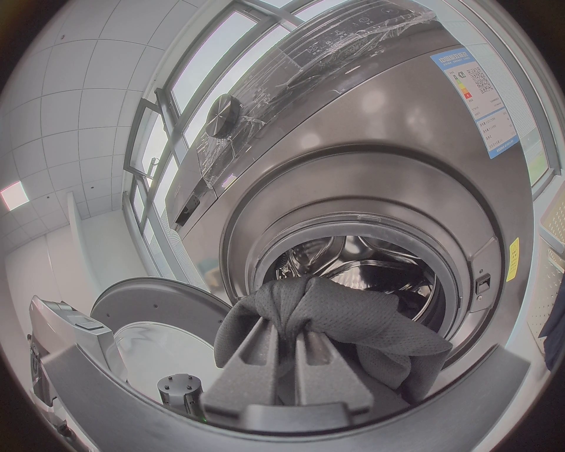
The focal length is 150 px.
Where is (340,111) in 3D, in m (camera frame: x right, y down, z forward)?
(0.053, -0.104, 0.114)

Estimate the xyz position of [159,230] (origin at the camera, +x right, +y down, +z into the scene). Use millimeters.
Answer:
(-2041, 77, 2112)

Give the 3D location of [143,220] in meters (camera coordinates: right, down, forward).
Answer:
(-2.794, -0.113, 2.395)

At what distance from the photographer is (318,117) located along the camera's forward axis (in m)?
0.124

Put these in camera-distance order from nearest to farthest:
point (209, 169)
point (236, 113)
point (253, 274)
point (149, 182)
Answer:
point (236, 113), point (209, 169), point (253, 274), point (149, 182)

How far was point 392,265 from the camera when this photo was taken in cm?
39.9

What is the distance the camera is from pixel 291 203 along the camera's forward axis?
17.9 centimetres

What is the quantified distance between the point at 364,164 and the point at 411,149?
0.045 metres

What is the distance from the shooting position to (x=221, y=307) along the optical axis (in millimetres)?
259

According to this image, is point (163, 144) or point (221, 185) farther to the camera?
point (163, 144)

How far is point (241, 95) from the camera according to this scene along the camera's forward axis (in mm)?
148

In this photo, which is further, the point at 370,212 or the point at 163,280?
the point at 163,280

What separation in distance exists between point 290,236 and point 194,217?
0.646 ft

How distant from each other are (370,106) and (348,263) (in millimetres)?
434

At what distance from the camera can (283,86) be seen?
0.120 meters

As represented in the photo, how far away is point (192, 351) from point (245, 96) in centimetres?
42.0

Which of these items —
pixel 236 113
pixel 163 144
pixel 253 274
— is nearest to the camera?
pixel 236 113

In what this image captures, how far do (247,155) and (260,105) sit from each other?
5.9cm

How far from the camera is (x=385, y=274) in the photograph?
0.427 metres

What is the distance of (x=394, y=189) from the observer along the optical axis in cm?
12.3

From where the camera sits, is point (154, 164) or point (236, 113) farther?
point (154, 164)

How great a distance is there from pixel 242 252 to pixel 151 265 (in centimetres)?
381.4

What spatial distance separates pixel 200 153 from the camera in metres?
0.208
